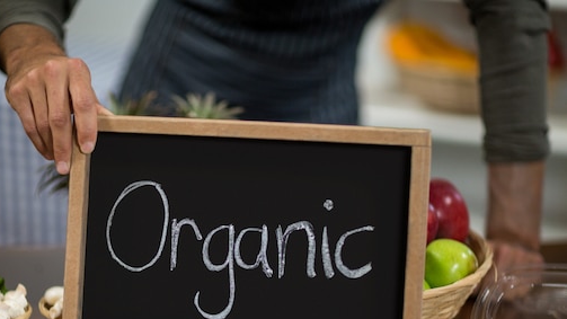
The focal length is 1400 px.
Operator: Does the basket of apples near 450,257 fall at a range of less than 12 feet from the camera?
Robot: yes
Operator: Give me the range from the camera to the red apple near 449,210. (Unit: feet) Number only.
Robot: 5.4
Operator: If I'm looking through this camera, how far away is point 322,226, in feet? Number only.
Robot: 4.6
Operator: Report the depth value at point 142,246. (Unit: feet) Number only.
Robot: 4.7
Operator: dist point 510,202 to the basket of apples near 450,257, in feet? Number only.
Robot: 1.1
Operator: Now find how far the red apple near 449,210 is from point 502,24. (Unit: feet) Number only.
Robot: 1.1
